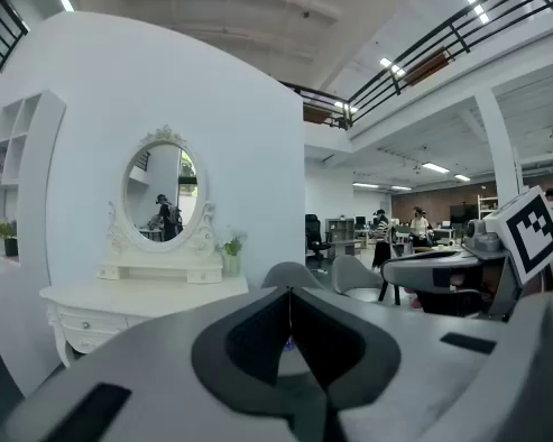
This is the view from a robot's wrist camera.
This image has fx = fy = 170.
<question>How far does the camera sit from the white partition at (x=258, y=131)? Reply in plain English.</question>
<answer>That's 1044mm.</answer>
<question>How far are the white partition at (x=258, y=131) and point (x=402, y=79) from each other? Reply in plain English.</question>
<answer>~3044mm</answer>
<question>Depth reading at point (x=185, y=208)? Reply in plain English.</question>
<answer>Looks like 936mm.</answer>
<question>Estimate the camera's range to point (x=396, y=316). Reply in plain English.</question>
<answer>It's 61mm away.</answer>
